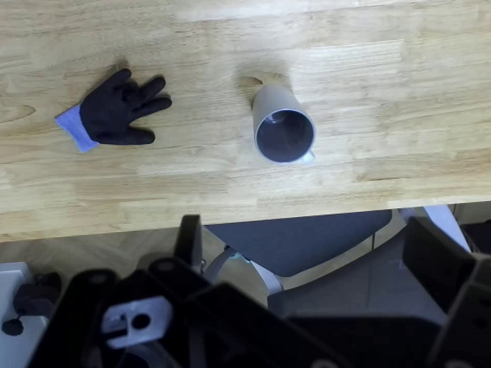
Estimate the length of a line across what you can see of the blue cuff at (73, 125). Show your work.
True size ≈ 7.4 cm
Opposite edges: (66, 110), (86, 151)
Size in pixels = √((86 - 66)² + (151 - 110)²) = 46 px
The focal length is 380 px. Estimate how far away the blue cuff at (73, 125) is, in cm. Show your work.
Distance from the camera = focal length · true size / size in pixels = 380 · 7.4 / 46 = 61.1 cm
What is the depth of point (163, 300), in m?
0.11
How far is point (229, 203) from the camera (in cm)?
73.4
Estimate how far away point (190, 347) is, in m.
0.10
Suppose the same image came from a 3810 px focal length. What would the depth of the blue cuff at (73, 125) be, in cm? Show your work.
Distance from the camera = focal length · true size / size in pixels = 3810 · 7.4 / 46 = 612.9 cm
